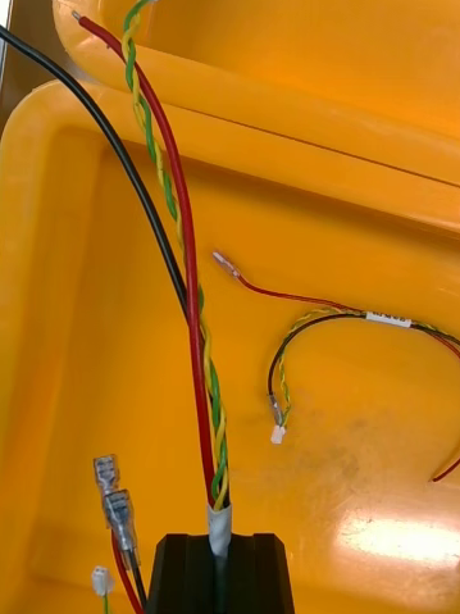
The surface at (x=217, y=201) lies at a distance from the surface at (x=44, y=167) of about 9 cm.
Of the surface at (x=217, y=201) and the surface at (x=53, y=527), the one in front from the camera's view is the surface at (x=217, y=201).
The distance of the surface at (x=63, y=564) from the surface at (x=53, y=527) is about 3 cm.
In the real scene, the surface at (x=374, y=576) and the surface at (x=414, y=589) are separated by 3 cm, point to point.
